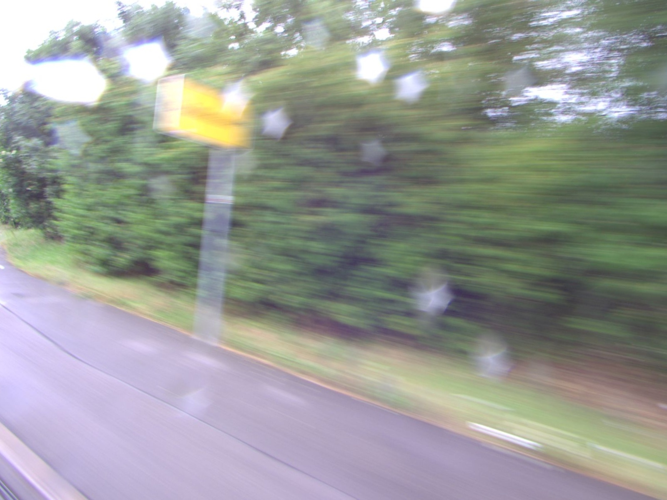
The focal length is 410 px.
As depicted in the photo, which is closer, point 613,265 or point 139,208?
point 613,265

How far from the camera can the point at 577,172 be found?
4010 mm

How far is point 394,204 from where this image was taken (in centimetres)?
480

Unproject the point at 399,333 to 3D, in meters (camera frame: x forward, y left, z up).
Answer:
(5.20, -0.86, -1.04)

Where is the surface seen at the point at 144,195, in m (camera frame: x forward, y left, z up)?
(7.88, 3.51, 0.97)

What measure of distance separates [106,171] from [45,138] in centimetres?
639

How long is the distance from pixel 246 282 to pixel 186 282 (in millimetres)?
1552

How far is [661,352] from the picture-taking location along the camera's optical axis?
3.78 metres

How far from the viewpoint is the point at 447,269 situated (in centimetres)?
549

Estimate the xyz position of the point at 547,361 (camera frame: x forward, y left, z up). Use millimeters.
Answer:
(4642, -2507, -1250)

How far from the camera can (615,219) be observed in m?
4.25

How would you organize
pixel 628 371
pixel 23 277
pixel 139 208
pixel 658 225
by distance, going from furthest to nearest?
1. pixel 23 277
2. pixel 139 208
3. pixel 628 371
4. pixel 658 225

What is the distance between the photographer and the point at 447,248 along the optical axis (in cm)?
471

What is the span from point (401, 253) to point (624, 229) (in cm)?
226

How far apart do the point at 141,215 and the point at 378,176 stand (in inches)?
179

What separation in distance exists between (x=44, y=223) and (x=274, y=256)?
43.2 feet

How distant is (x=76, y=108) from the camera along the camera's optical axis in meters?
8.31

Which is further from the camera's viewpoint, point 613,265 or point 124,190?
point 124,190

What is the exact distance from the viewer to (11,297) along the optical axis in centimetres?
676

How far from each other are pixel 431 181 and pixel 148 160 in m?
4.72

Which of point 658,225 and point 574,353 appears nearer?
point 658,225

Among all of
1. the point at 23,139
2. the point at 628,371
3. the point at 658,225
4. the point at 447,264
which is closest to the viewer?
the point at 658,225

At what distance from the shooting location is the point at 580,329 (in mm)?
4526
